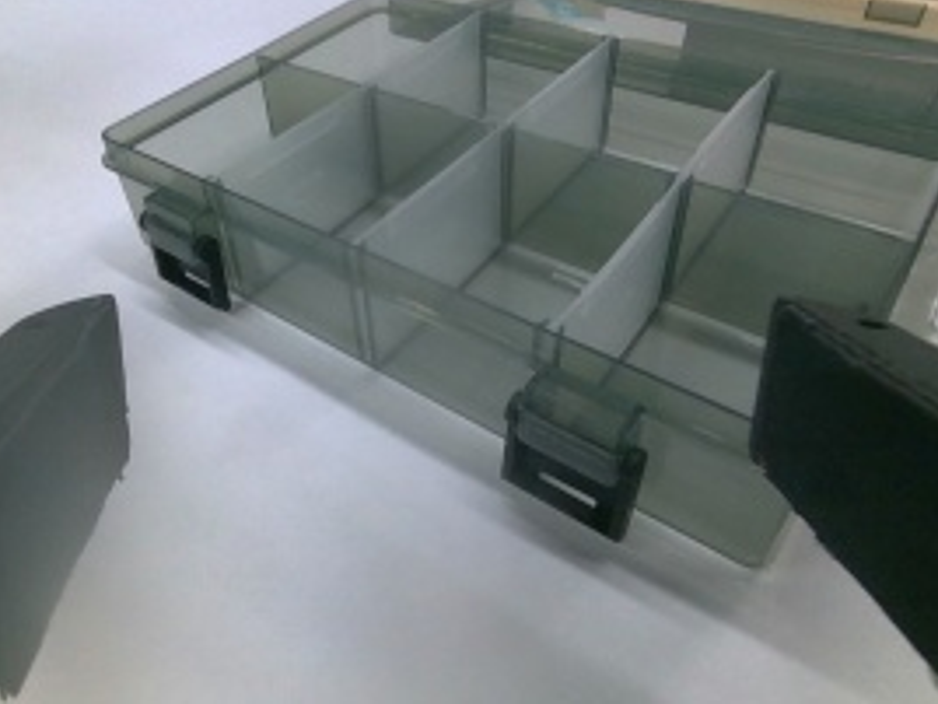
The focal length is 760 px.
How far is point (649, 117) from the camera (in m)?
0.245
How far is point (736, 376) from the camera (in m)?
0.183
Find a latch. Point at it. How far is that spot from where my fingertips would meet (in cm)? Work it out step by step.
Where the fingertips would meet: pixel (430, 326), depth ~ 11.2 cm
Latch: pixel (575, 453), depth ~ 14.0 cm
Forward = object depth - fingertip depth = 14.0 - 11.2 = 2.8 cm
Right of the fingertips ~ 2.9 cm
Down from the fingertips ~ 2.5 cm
Straight-line distance = sqrt(forward**2 + right**2 + down**2) = sqrt(2.8**2 + 2.9**2 + 2.5**2) = 4.7 cm
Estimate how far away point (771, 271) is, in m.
0.176
